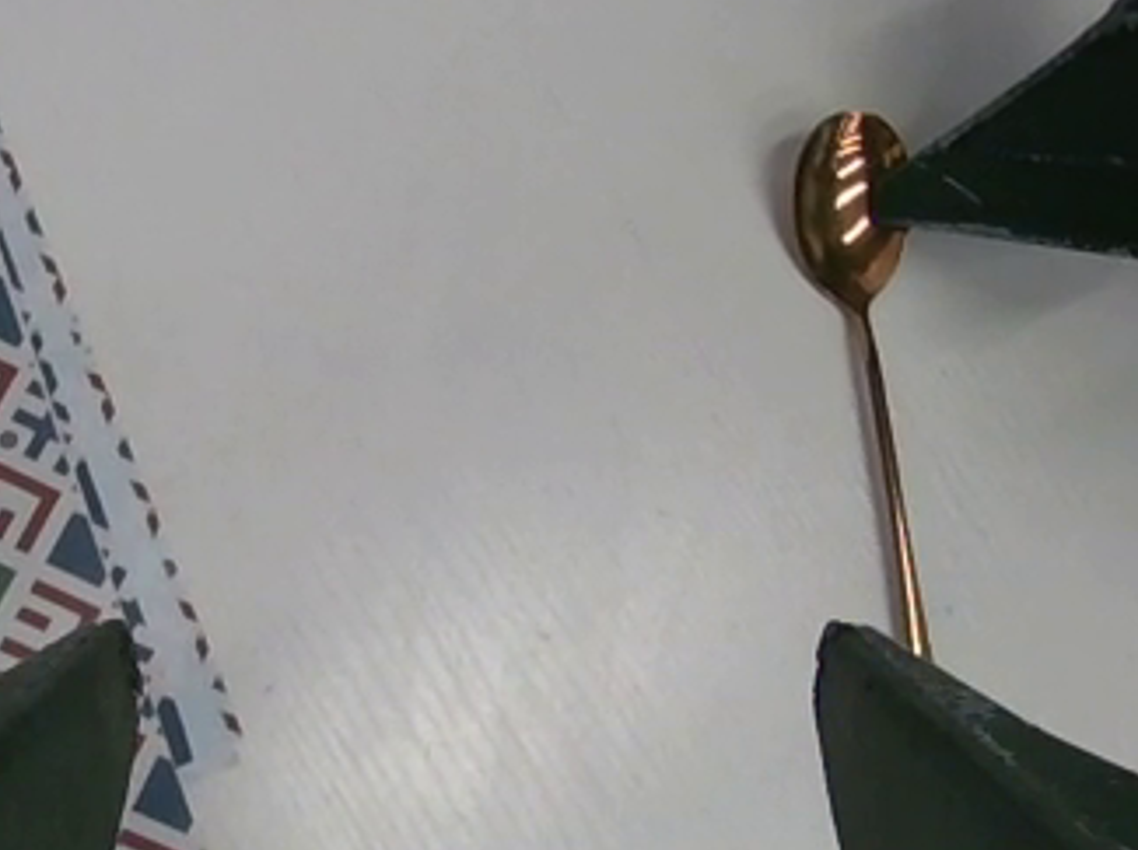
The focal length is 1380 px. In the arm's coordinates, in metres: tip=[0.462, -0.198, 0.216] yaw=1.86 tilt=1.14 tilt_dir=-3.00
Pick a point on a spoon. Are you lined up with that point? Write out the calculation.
Spoon: at (849, 250)
Spot straight below the gripper: (233, 749)
Offset right in the image: about 0.170 m
Offset up in the image: about 0.144 m
Image right, in the arm's axes = (cos(yaw), sin(yaw)) = (cos(1.86), sin(1.86)) = (-0.285, 0.958)
Image up, in the arm's axes = (-sin(yaw), cos(yaw)) = (-0.958, -0.285)
Move = offset right * image right + offset up * image up = 0.170 * (-0.285, 0.958) + 0.144 * (-0.958, -0.285) = (-0.186, 0.122) m
New position = tip + move = (0.462, -0.198) + (-0.186, 0.122) = (0.276, -0.076) m
Distance to move = sqrt((-0.186)^2 + 0.122^2) = 0.222 m
Lined up (within 0.02 m)? 0.222 >= 0.02, so no
